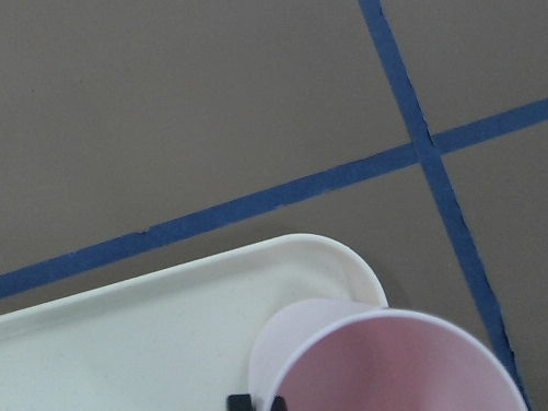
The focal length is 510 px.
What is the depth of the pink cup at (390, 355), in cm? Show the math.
Physical span ≈ 9.0 cm
Opposite edges: (252, 355), (491, 355)
Span in pixels = 491 − 252 = 239 px
Distance = focal length × physical span / span in pixels = 510 × 9.0 / 239 = 19.2 cm
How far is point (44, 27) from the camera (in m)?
0.242
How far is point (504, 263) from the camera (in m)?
0.224
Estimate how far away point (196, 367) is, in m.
0.217
